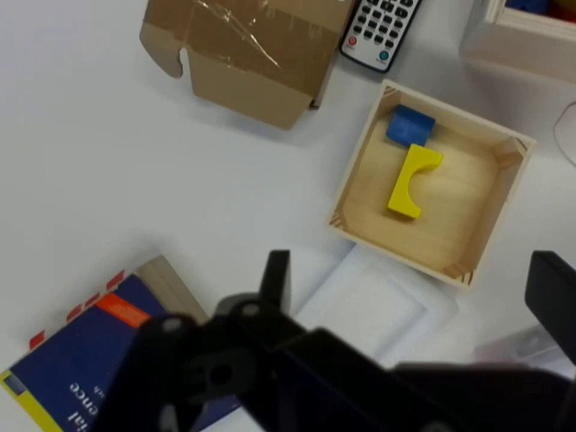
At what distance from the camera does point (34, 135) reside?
20.39 inches

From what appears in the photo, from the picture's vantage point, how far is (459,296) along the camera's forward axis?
0.430 m

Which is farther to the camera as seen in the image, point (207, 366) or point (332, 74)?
point (332, 74)

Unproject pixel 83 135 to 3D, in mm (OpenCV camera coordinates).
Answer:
(-222, -87, 502)

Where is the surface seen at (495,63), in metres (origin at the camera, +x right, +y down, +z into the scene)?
(0.184, -0.135, 0.376)

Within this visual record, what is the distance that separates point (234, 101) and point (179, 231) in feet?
0.571

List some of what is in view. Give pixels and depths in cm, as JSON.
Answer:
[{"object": "wooden tray", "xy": [454, 210], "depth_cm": 39.9}]

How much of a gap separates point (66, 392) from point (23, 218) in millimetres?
209

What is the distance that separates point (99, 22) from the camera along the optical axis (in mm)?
469

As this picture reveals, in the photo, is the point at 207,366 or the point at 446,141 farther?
the point at 446,141

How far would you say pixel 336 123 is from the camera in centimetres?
42.6

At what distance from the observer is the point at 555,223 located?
15.52 inches

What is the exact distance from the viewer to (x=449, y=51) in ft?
1.271

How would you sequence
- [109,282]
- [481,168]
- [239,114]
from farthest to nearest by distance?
[109,282] → [239,114] → [481,168]

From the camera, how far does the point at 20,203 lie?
542 mm

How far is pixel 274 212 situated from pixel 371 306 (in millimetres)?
138

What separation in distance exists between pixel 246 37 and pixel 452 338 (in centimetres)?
34.8

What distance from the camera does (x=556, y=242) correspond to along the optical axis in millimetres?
398
